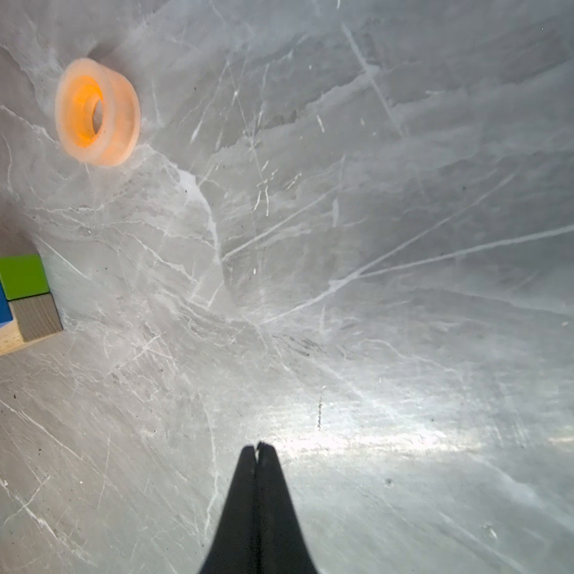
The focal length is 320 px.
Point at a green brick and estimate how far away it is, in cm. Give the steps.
Location: (21, 271)
Endpoints: (2, 257), (11, 300)
Size in the image = √((11 - 2)² + (300 - 257)²) = 44 px
Actual size ≈ 3.0 cm
Depth = focal length × actual size / size in the image = 320 × 3.0 / 44 = 21.8 cm
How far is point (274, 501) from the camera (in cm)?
7.1
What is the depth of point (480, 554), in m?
0.139
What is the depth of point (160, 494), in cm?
22.7
